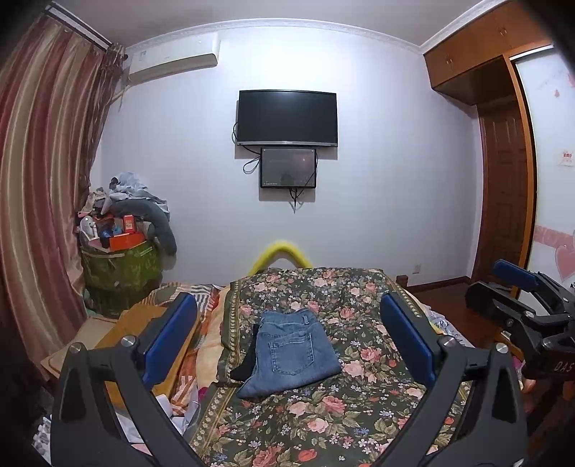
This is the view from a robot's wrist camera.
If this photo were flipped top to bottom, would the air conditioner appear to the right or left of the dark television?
left
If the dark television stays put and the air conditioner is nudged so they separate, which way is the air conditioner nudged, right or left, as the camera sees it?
left
